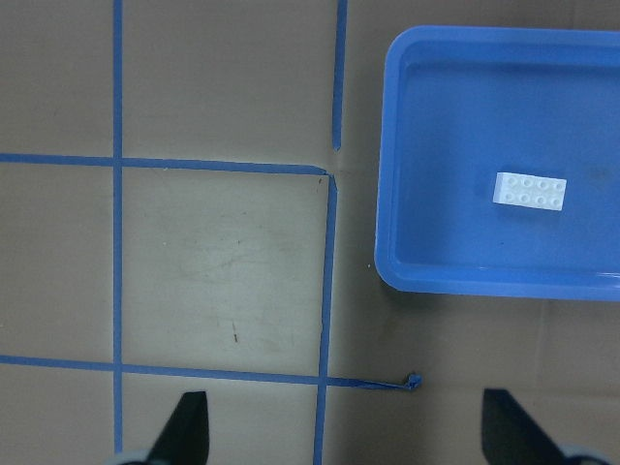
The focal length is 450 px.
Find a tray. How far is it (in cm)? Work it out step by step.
Location: (482, 102)
Edges: (496, 295), (505, 28)
Apparent size = √((505 - 496)² + (295 - 28)²) = 267 px
Actual size ≈ 25.9 cm
Distance = focal length × actual size / apparent size = 450 × 25.9 / 267 = 43.7 cm
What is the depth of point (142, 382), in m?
0.531
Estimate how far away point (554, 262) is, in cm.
48.6
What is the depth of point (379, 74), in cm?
46.5
